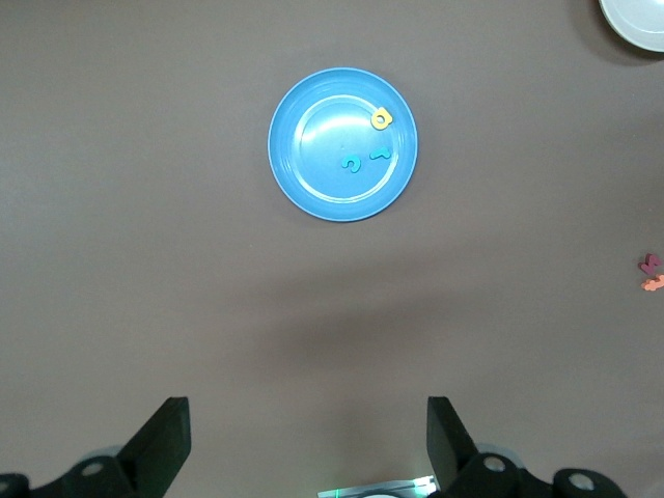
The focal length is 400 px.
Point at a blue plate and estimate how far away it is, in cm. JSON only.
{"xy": [322, 156], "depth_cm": 54.8}
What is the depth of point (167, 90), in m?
0.54
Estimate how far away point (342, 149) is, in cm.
54.6
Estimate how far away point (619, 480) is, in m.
0.65
